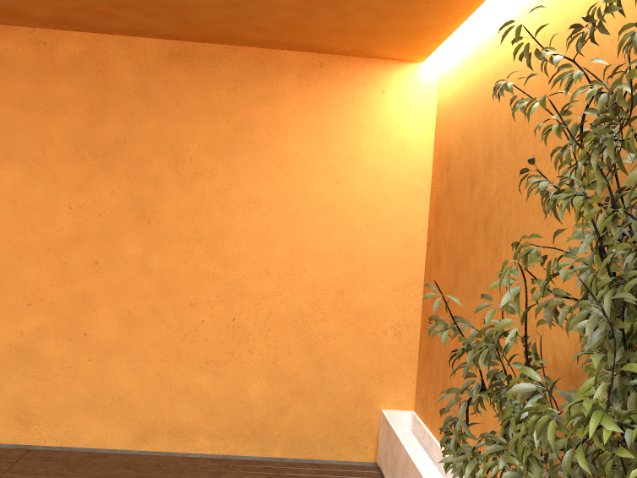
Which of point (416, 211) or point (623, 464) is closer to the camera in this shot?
point (623, 464)

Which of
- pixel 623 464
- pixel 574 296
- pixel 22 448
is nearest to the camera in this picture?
pixel 623 464

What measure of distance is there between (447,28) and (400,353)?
2383 mm

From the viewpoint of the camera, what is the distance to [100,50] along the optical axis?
17.7ft

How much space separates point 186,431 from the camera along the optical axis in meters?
5.50

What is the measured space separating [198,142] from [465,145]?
6.45 feet

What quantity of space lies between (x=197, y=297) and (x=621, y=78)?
149 inches

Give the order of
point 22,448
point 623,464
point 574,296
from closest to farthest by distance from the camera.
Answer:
point 623,464, point 574,296, point 22,448

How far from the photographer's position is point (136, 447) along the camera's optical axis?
548cm

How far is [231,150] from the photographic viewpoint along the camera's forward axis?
5.48 meters

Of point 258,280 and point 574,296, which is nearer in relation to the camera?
point 574,296

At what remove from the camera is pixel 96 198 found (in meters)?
5.42

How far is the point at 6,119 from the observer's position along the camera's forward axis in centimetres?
536

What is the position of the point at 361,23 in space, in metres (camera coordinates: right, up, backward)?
(0.26, 1.33, -4.61)

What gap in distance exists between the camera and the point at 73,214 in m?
5.41

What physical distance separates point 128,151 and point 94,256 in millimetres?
799

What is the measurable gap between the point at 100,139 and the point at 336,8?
2.10 metres

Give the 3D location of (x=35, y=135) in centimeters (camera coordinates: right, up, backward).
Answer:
(-203, 74, -537)

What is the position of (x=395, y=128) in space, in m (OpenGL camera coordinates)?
(0.57, 0.82, -5.56)

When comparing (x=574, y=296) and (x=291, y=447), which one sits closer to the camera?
(x=574, y=296)

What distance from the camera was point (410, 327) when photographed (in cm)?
560

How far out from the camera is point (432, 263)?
537 centimetres

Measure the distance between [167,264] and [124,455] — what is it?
4.52 ft
